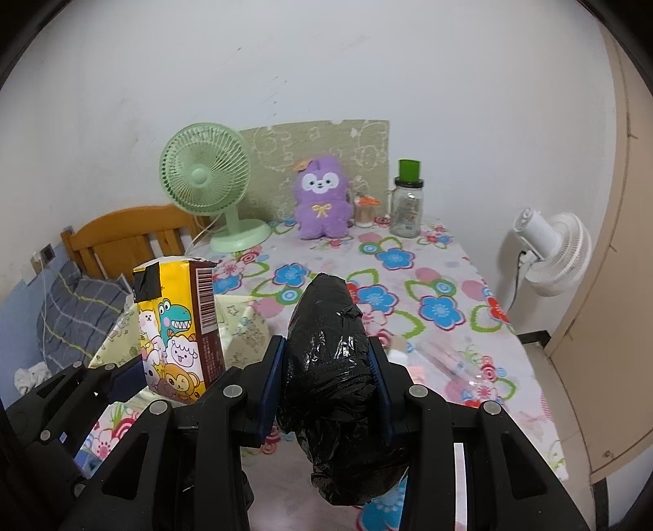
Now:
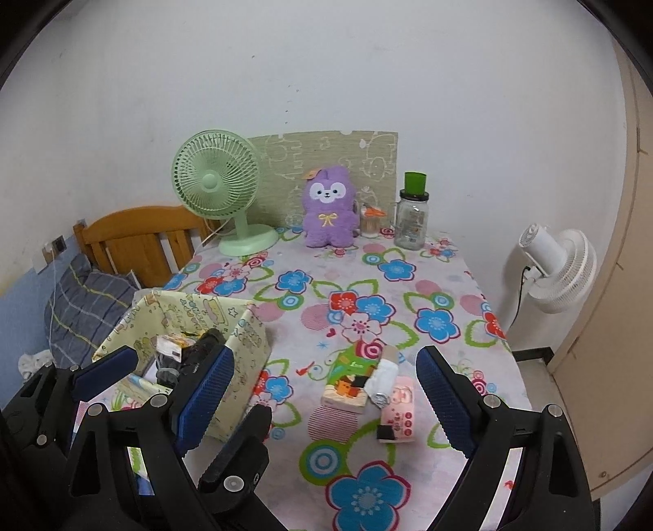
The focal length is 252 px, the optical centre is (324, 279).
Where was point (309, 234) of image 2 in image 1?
[303, 226]
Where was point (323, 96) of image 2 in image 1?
[312, 86]
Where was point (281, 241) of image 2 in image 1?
[274, 235]
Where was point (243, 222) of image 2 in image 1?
[234, 217]
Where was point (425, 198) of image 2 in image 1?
[420, 185]
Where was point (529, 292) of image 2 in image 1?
[526, 276]
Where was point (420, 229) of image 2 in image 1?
[415, 217]
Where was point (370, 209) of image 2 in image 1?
[364, 198]
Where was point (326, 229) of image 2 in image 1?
[320, 220]
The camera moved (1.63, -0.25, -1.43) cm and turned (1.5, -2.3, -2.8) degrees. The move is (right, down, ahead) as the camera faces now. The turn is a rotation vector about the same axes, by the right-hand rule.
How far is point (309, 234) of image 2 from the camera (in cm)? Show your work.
Same point in image 1: (303, 226)
Lens distortion: small
Without the rotation = (303, 226) rotated by (-1.5, 2.3, 2.8) degrees = (316, 232)
Disparity in x = 316 − 309 = 7 px, too small to triangulate
Estimated depth ≈ 61.8 cm
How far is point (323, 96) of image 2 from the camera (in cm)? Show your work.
Same point in image 1: (312, 86)
Lens distortion: too large to triangulate
Estimated depth ≈ 53.5 cm
